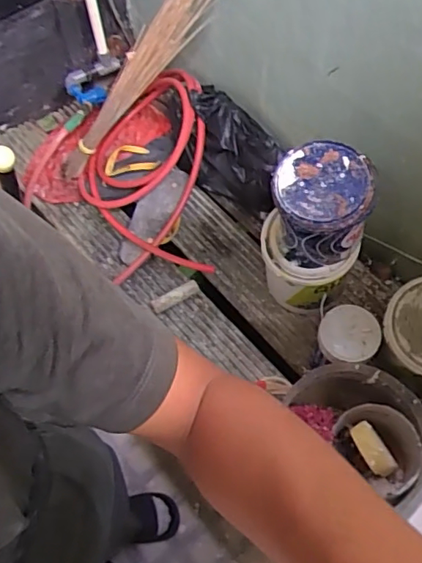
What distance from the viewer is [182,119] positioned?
1.16 meters

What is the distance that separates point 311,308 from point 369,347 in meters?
0.20

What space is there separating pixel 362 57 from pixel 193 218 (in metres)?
0.52

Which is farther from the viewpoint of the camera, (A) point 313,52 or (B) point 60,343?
(A) point 313,52

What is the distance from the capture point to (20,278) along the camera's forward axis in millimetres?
254

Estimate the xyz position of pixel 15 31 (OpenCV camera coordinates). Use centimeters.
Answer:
(-40.7, -52.0, 112.3)

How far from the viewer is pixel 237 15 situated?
1.01 m

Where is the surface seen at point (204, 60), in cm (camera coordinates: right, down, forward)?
(-1.3, -48.3, 115.7)

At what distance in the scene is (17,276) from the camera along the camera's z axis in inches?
9.97

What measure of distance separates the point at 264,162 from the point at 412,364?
49.8 cm

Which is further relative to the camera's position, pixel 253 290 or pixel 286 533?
pixel 253 290

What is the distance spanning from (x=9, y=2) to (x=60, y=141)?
0.30 m

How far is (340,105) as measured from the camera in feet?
3.06

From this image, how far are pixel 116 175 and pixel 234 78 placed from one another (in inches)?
13.37

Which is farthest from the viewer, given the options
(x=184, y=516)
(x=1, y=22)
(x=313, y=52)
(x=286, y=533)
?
(x=184, y=516)

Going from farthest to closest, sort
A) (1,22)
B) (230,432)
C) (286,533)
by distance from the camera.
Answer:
(1,22) → (230,432) → (286,533)

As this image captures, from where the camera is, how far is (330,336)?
3.071ft

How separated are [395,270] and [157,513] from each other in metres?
0.88

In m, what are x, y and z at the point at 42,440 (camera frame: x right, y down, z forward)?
(-0.165, 0.156, 0.540)

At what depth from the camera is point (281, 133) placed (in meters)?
1.09

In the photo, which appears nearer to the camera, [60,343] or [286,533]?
[286,533]

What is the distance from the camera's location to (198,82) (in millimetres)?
1172

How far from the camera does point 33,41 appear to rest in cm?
116.7
